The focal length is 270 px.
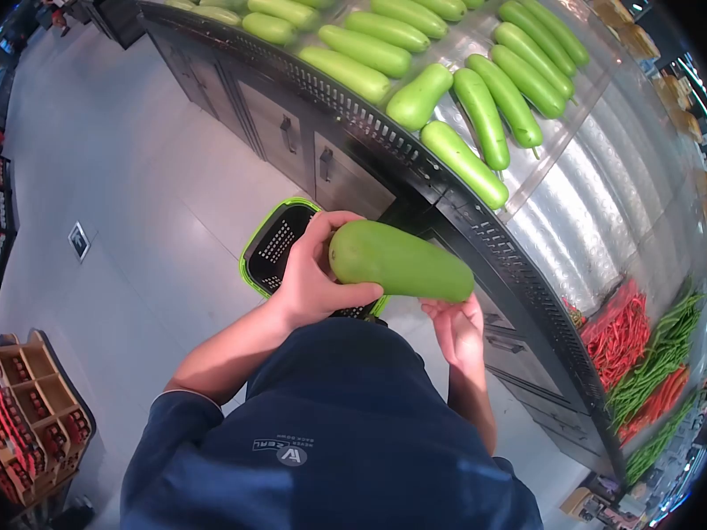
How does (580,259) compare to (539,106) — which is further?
(580,259)

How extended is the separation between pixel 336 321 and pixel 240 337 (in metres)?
0.228

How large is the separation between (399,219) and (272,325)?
2.092 ft

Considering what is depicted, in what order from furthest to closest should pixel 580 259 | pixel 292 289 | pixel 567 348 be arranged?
pixel 567 348 → pixel 580 259 → pixel 292 289

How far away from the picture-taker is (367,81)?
1.467ft

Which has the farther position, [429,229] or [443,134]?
[429,229]

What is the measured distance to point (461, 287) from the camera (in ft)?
1.055

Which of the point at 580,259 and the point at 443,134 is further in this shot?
the point at 580,259

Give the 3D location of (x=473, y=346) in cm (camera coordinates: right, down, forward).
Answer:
(17.1, 11.4, 34.3)

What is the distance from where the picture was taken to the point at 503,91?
1.335 ft

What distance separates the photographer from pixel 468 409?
14.69 inches

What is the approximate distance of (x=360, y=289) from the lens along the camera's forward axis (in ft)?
0.805

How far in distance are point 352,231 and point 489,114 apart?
0.420 m

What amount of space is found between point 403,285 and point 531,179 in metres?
0.453

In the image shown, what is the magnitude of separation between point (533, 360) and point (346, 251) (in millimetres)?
937

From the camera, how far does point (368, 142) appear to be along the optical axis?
1.938ft

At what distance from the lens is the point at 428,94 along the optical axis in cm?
43.2

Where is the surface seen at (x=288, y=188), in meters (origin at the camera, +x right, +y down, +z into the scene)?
(-0.377, -0.447, 1.505)

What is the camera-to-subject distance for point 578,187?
0.475m

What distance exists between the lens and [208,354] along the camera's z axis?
28.3 centimetres

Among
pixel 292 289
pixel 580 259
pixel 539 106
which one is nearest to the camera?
pixel 292 289

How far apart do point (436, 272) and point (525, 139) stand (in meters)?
0.395

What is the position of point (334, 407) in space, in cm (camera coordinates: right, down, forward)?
(-1.7, 13.7, 23.5)
